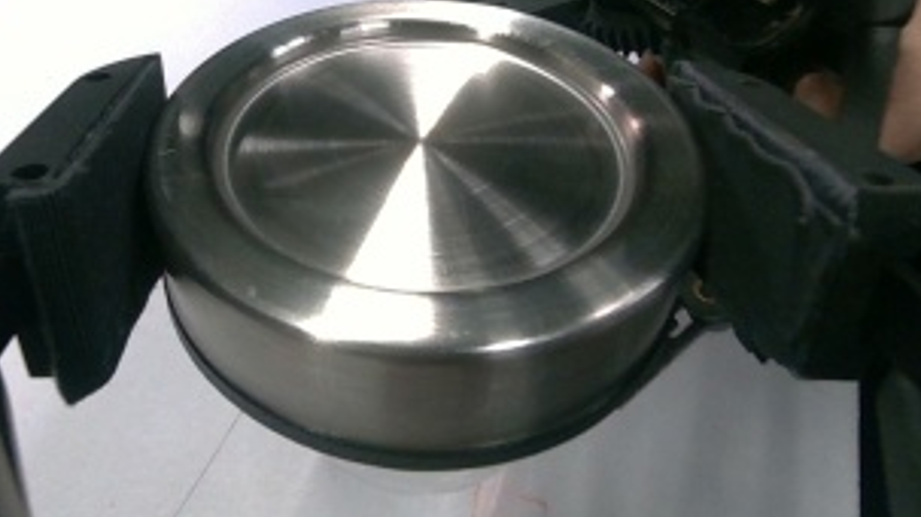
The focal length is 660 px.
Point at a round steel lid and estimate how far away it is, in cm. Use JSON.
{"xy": [424, 168], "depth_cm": 8.9}
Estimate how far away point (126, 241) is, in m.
0.085
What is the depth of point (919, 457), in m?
0.062
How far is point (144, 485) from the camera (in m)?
0.225
